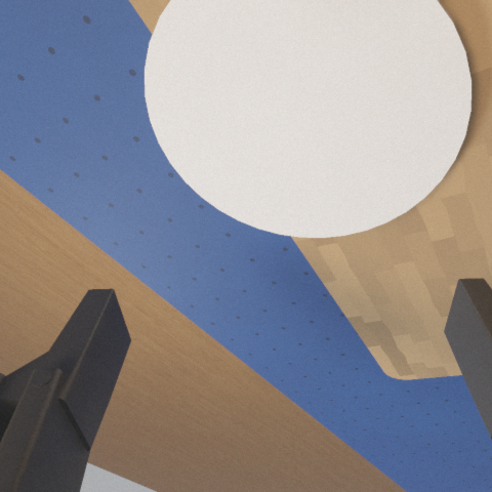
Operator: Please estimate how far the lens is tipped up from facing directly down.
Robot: 49 deg
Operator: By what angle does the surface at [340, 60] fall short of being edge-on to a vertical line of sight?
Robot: 90 deg
